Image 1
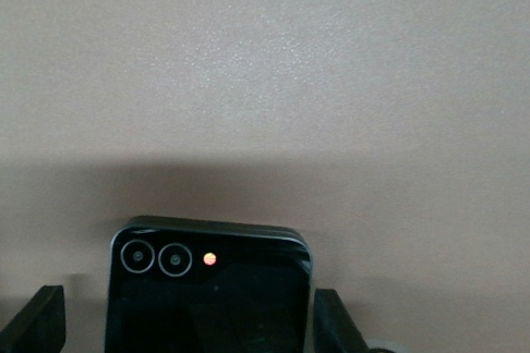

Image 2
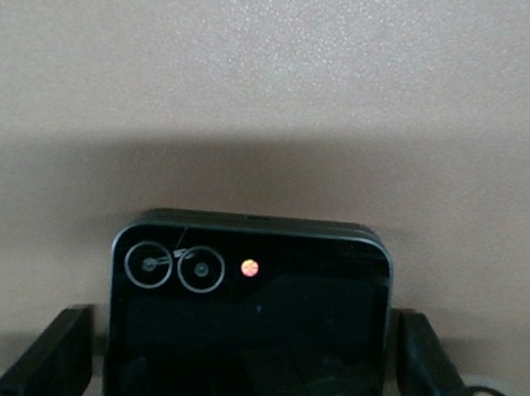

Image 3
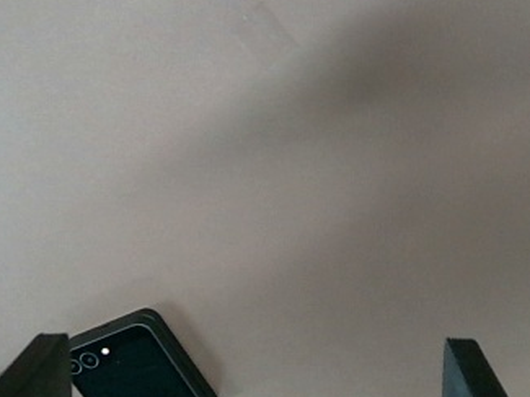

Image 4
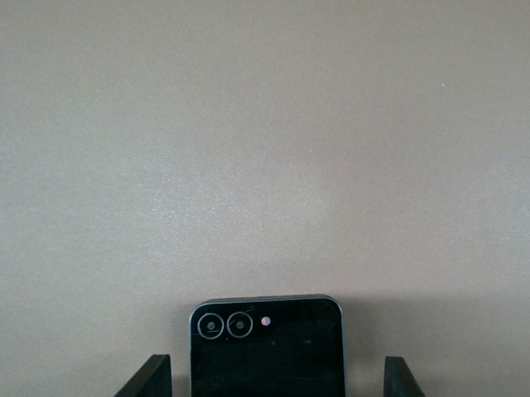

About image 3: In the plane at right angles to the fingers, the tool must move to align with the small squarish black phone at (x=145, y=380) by 3 inches left and 5 inches down.
